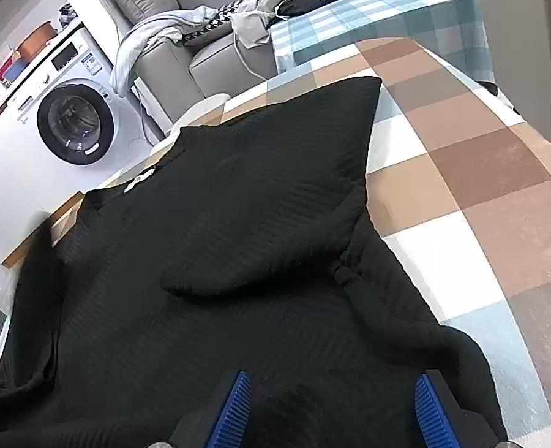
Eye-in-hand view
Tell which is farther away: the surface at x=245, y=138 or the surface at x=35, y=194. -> surface at x=35, y=194
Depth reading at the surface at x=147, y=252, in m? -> 0.353
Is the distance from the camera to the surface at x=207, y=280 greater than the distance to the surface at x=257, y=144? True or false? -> false
